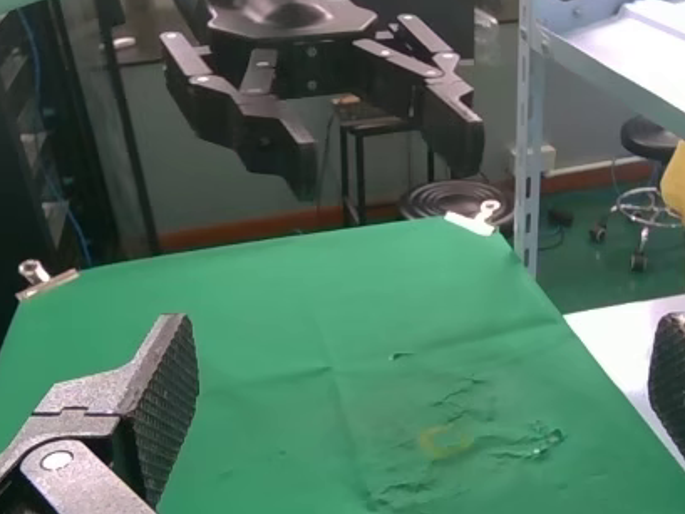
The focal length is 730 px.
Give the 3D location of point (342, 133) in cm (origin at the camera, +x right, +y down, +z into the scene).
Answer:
(0.4, -44.1, 264.7)

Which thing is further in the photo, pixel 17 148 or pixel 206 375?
pixel 17 148

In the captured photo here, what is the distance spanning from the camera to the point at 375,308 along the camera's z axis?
0.836 meters

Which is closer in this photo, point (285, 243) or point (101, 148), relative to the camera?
point (285, 243)

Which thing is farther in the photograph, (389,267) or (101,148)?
(101,148)

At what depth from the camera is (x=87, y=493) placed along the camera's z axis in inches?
3.73

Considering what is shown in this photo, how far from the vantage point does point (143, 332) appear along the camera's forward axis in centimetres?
83.0

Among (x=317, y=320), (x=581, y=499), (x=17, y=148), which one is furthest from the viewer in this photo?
(x=17, y=148)

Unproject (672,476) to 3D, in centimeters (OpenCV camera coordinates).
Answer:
(27.9, 18.5, 59.1)

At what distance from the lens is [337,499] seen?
0.600 metres

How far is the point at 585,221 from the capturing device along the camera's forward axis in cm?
290.5

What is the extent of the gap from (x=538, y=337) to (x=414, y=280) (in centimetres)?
17.6

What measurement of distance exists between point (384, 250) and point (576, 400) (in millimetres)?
350

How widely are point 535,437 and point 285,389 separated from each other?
0.246m

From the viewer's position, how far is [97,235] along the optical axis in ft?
8.531

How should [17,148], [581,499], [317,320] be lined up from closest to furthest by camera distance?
[581,499], [317,320], [17,148]

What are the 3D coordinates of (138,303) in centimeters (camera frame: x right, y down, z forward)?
(-24.1, 5.7, 88.0)

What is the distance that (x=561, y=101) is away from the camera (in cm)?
293.5

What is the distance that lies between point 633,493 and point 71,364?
1.880 ft

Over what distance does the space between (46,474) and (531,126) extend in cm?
79.6

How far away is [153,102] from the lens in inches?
102.12

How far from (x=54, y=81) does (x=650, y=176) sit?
2381 millimetres

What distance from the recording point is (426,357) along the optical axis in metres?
0.753
